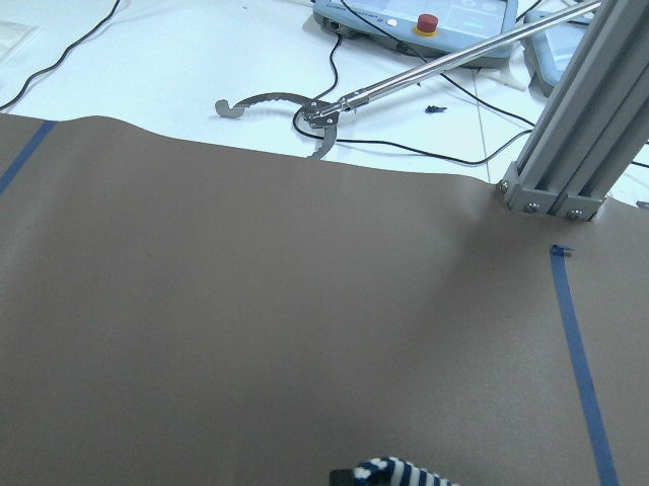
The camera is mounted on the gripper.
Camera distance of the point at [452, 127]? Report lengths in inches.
23.6 in.

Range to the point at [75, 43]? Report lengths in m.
0.639 m.

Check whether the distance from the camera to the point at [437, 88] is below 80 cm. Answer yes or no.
Yes.

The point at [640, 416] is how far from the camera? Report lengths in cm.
26.7 cm.

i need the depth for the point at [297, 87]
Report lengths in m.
0.622 m.

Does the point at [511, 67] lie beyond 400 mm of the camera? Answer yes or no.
Yes.

